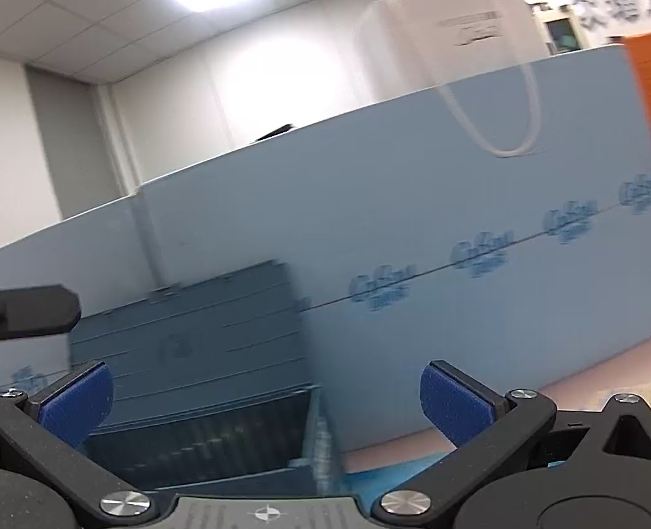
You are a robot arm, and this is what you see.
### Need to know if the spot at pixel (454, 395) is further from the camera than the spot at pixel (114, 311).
no

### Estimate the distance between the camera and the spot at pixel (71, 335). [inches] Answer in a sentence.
I'd estimate 14.4 inches.

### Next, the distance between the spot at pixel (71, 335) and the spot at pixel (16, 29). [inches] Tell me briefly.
Somewhere around 119.4 inches.

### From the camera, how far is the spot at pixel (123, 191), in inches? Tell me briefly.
Somewhere near 148.3 inches.

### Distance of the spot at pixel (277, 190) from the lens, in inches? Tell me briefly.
Estimated at 14.3 inches.

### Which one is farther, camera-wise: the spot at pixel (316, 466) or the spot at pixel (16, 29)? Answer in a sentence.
It's the spot at pixel (16, 29).

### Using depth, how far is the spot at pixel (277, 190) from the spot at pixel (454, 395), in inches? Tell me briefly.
Just about 10.8 inches.

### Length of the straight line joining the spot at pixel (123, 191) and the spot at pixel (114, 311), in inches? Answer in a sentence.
It comes to 149.2 inches.

